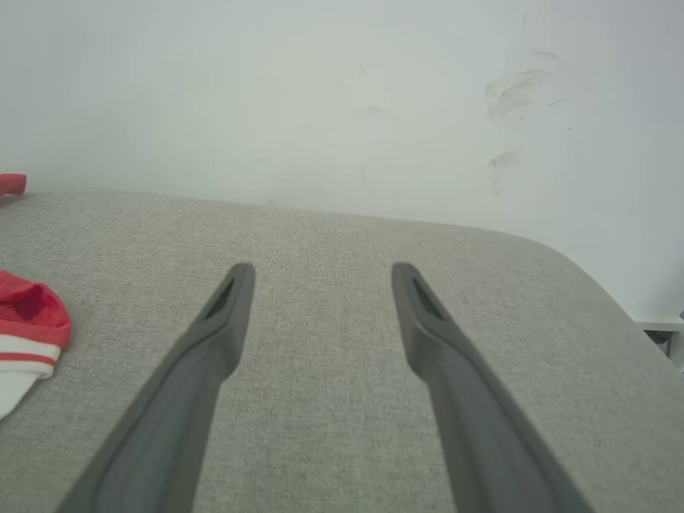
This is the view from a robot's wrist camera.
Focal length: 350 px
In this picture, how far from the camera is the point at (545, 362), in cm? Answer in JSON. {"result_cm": 23.2}
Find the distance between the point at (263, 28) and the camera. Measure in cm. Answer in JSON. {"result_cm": 42.7}
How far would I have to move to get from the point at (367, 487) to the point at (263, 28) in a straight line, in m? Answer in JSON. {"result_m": 0.488}
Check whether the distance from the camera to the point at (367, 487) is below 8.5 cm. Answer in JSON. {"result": false}
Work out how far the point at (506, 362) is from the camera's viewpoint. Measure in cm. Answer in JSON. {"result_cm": 22.6}
